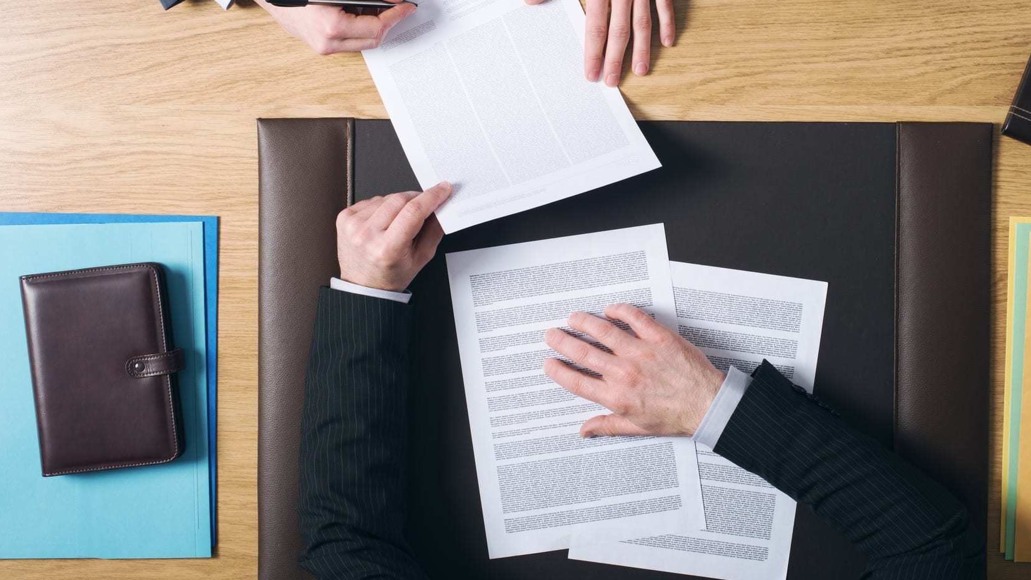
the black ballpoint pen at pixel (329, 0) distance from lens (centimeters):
85
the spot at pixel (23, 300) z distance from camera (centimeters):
90
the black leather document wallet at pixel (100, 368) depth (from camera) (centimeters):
89
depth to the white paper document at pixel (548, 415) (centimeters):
89
